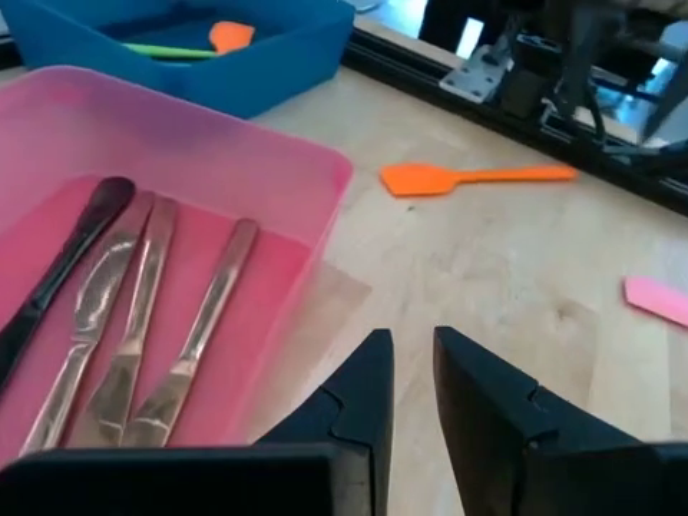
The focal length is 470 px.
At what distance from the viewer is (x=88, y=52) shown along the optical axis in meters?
0.323

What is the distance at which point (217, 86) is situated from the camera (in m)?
0.338

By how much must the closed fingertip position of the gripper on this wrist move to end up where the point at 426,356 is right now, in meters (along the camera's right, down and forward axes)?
(0.031, 0.035, 0.150)

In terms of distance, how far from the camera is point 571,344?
28.4 cm

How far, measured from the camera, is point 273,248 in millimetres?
294

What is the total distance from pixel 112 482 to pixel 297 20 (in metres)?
0.538

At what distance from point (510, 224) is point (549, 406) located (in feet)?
1.060

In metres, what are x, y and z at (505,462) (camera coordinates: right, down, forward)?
(0.023, 0.028, 0.063)

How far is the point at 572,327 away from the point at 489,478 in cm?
26.1

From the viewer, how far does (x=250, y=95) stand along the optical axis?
1.248 ft

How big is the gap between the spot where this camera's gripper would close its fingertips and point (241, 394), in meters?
0.136

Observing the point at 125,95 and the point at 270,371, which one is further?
the point at 125,95

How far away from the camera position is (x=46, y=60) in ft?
1.173

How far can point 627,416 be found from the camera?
0.253 m

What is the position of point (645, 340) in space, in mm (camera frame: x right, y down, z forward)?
(203, 55, 299)

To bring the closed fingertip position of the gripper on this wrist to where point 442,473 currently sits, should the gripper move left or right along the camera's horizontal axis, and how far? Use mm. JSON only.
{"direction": "right", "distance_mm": 31}

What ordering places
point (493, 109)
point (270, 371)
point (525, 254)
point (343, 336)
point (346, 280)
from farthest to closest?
point (493, 109) → point (525, 254) → point (346, 280) → point (343, 336) → point (270, 371)

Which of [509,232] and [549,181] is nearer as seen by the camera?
[509,232]

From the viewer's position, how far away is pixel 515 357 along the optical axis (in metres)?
0.269

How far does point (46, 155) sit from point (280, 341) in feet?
0.597

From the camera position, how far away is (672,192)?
16.99 inches

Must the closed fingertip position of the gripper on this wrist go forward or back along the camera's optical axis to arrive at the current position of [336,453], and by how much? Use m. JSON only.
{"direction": "back", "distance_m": 0.073}

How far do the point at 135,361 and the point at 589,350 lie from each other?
26.1 cm

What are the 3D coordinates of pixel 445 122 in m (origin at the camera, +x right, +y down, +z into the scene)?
(0.105, -0.140, 0.475)

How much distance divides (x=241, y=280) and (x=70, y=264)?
0.293 feet

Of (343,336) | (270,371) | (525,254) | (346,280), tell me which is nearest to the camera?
(270,371)

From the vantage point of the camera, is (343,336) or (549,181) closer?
(343,336)
